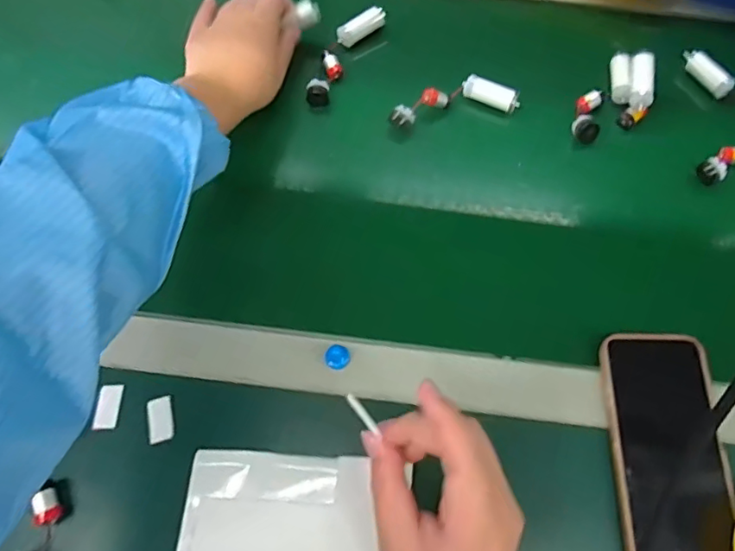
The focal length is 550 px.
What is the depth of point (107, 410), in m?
0.395
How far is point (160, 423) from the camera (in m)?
0.392
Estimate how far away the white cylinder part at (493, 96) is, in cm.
53.2
